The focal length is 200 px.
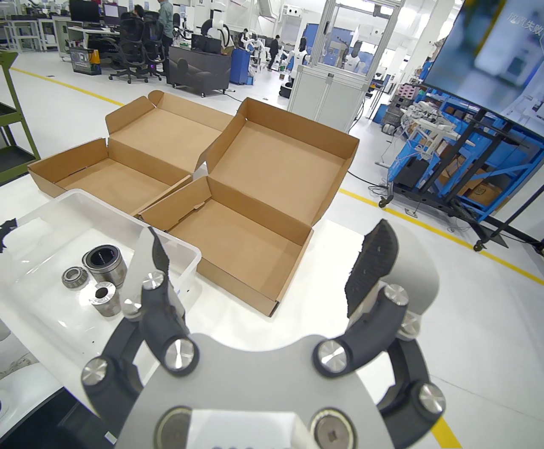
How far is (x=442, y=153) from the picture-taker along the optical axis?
1917mm

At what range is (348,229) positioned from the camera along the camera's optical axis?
1.940 ft

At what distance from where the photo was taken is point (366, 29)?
2147 millimetres

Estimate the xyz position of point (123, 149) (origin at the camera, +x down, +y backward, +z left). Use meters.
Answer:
(-0.191, -0.576, 0.412)

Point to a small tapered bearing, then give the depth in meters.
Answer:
(75, 278), 0.342 meters

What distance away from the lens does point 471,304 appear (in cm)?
120.2

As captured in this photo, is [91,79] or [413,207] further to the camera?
[91,79]

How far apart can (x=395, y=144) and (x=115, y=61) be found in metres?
4.601

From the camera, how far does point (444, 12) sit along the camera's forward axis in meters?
3.069

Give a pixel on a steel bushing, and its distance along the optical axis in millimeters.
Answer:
[104,299], 299 millimeters

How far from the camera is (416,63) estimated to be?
3577 mm

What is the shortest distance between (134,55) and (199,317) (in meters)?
3.771

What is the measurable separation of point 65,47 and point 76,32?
70.4 centimetres

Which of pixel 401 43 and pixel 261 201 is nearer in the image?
pixel 261 201

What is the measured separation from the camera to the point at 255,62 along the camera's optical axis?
468.0 cm

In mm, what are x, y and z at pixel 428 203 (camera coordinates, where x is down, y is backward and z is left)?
(-119, -1859, -1553)

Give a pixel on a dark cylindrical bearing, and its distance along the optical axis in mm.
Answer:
[104, 262], 346 mm

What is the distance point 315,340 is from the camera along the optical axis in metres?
0.062

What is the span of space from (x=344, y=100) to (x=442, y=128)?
1.149m

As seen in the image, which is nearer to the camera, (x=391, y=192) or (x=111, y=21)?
(x=391, y=192)
